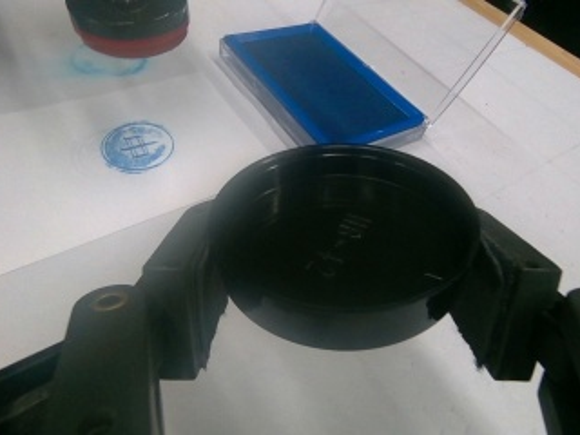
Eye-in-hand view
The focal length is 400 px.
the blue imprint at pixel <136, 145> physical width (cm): 4
